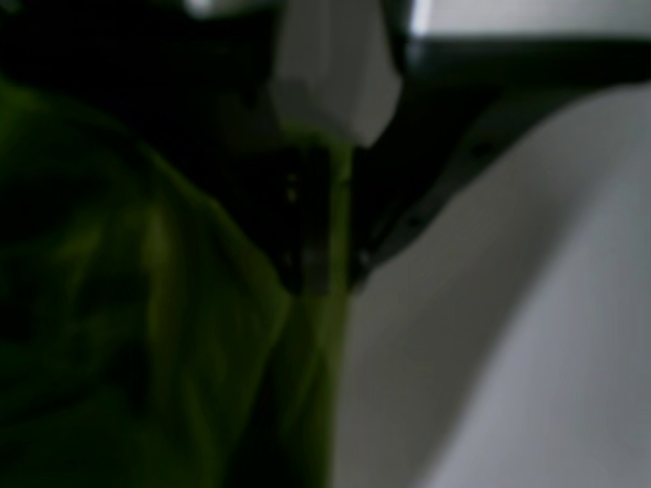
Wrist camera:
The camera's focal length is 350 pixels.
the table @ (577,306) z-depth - 143 millimetres
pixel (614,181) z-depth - 147 millimetres
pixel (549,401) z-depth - 142 millimetres
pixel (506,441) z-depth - 140 millimetres
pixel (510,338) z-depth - 142 millimetres
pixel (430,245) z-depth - 143 millimetres
